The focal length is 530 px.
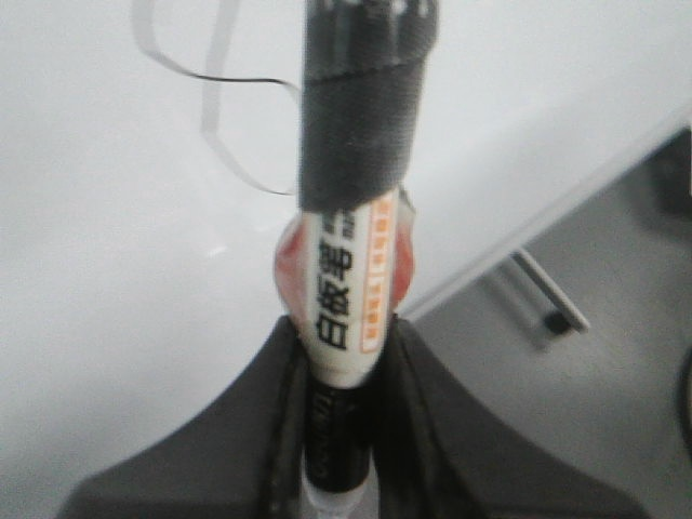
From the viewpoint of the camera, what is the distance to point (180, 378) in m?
0.331

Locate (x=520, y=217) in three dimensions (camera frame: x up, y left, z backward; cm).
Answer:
(1.6, -15.3, -46.7)

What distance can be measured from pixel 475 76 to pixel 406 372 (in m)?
0.310

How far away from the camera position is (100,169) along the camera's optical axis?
0.820 feet

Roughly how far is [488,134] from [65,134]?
277mm

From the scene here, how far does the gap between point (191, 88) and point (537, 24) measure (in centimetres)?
24.8

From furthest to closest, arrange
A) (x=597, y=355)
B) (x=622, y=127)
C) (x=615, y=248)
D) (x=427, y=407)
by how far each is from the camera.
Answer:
1. (x=615, y=248)
2. (x=597, y=355)
3. (x=622, y=127)
4. (x=427, y=407)

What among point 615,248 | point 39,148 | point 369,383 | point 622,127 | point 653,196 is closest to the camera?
point 369,383

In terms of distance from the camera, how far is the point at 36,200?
0.788 ft

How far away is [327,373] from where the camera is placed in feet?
0.316

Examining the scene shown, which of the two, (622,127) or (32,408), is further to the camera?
(622,127)

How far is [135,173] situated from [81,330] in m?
0.090

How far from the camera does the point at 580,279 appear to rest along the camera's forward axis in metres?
1.355

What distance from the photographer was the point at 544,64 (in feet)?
1.283

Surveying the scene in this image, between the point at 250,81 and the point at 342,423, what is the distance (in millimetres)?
211

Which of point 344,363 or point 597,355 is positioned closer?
point 344,363

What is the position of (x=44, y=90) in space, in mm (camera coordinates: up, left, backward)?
(61, 126, -224)

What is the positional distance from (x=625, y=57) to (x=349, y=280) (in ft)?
1.502

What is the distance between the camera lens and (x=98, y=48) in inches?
8.99

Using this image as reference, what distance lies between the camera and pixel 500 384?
3.853ft

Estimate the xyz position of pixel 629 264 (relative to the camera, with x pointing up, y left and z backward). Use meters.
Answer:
(-0.075, -0.742, -1.401)

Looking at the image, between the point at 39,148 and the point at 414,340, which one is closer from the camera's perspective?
the point at 414,340

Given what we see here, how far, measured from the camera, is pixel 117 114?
24.4cm
